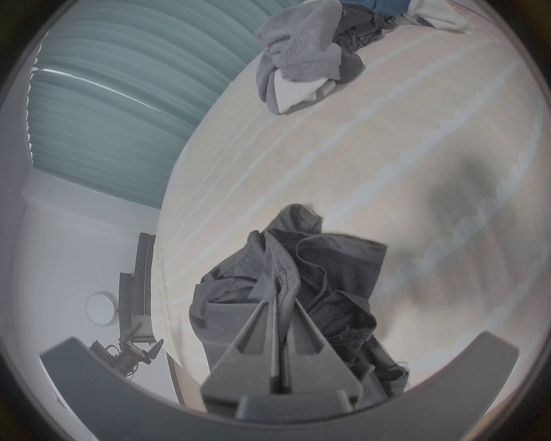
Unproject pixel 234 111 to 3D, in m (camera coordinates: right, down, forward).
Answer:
(-0.140, -0.370, 0.429)

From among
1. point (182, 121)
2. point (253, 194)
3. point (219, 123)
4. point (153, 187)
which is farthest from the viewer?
point (153, 187)

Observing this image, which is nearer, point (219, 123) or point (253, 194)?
point (253, 194)

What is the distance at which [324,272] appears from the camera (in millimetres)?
111

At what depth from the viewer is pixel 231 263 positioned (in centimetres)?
19.7

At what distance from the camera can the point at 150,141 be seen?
3.890 feet

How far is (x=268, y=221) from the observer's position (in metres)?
0.192

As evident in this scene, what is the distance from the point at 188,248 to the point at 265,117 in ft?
1.231

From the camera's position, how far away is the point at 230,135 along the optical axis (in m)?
0.375

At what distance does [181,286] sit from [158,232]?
0.705 m

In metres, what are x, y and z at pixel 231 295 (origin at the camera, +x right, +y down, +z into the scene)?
(-0.053, 0.092, 0.166)

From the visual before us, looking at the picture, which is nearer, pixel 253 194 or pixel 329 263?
pixel 329 263

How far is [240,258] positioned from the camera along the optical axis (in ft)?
0.606

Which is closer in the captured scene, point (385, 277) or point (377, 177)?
point (385, 277)

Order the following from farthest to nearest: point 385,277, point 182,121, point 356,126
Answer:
1. point 182,121
2. point 356,126
3. point 385,277

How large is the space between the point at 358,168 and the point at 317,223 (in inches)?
2.66

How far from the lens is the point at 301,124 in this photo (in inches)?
7.68

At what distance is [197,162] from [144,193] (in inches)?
80.96

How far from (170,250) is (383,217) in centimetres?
67.4

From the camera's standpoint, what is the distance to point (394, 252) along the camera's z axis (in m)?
0.096

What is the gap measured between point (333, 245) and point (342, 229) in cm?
2.3

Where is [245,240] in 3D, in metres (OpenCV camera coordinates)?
(-0.043, 0.029, 0.215)

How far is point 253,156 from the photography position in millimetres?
256
